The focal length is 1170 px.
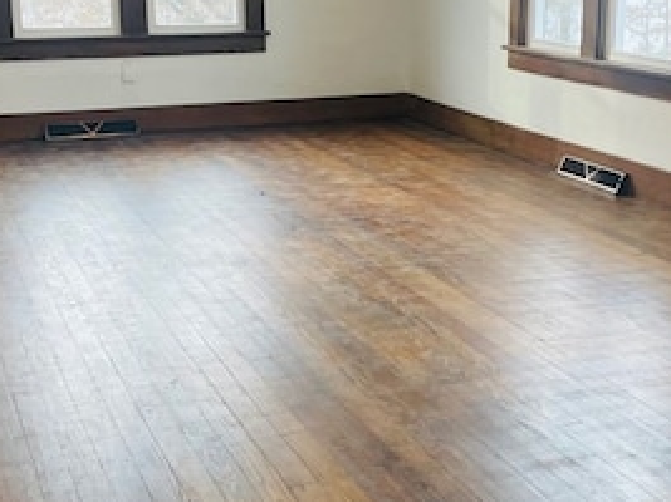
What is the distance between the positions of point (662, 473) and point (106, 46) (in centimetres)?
599

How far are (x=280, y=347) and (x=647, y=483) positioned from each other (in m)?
1.49

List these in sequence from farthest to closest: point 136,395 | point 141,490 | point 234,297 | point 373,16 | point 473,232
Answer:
point 373,16 → point 473,232 → point 234,297 → point 136,395 → point 141,490

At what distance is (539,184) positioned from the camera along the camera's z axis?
6752mm

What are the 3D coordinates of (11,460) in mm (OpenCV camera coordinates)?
(-885, 573, 3253)

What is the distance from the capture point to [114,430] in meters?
3.45

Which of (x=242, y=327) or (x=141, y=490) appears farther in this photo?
(x=242, y=327)

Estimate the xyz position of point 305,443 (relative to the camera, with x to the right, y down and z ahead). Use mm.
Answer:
(-84, 548, 3355)

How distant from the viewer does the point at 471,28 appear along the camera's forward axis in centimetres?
806

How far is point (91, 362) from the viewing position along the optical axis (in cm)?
398

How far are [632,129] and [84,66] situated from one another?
3.91m

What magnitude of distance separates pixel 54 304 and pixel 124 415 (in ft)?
3.83

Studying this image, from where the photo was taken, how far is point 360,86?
8991mm

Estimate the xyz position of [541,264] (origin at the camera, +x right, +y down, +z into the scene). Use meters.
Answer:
(0.91, 0.06, 5.11)

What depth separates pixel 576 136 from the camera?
690 centimetres

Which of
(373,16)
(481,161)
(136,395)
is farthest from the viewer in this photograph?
(373,16)

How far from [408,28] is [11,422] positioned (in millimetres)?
6117

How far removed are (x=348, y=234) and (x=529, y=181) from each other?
64.2 inches

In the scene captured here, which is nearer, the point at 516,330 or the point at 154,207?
the point at 516,330

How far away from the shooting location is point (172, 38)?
8322mm

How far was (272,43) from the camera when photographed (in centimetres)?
864

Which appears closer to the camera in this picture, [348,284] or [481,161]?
[348,284]

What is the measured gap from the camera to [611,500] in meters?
2.98
